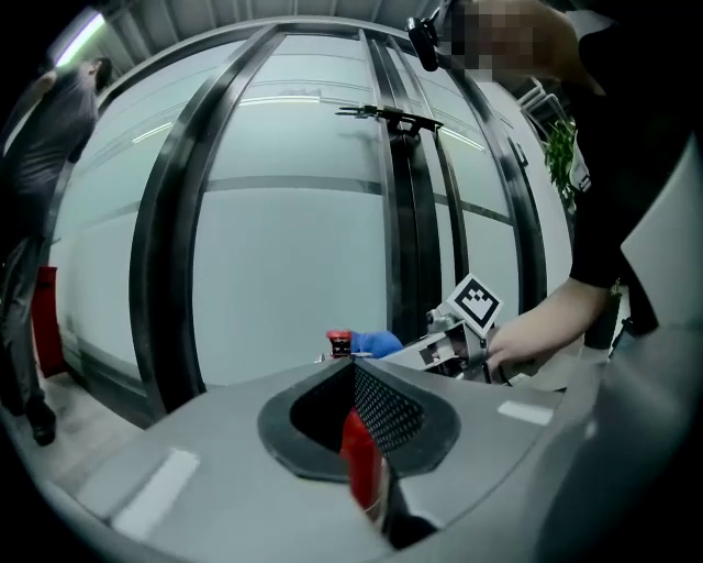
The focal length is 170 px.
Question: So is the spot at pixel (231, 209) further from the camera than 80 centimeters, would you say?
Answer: Nope

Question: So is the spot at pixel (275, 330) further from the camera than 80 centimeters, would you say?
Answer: Nope

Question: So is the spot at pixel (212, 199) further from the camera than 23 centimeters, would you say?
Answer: Yep

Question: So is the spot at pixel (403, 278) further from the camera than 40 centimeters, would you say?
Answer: Yep

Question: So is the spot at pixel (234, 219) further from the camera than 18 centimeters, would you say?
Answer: Yep

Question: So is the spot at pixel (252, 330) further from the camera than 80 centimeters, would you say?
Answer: Nope

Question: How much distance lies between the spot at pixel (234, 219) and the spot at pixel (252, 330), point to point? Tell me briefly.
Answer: approx 32.7 centimeters

